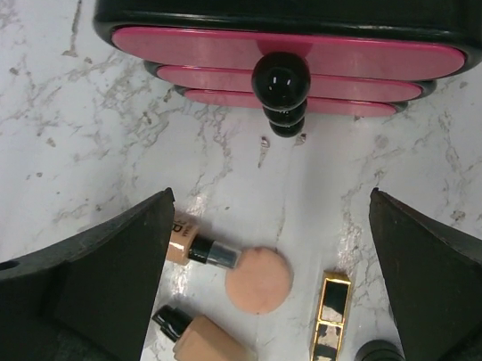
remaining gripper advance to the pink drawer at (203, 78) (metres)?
0.112 m
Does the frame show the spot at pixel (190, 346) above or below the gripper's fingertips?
below
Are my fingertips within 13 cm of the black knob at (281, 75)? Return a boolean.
true
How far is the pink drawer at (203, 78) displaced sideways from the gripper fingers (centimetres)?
4.6 cm to the left
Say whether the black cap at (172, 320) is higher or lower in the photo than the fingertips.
lower
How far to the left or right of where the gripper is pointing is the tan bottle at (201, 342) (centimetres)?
6.0 cm to the left
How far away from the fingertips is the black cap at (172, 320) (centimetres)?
21.8 cm
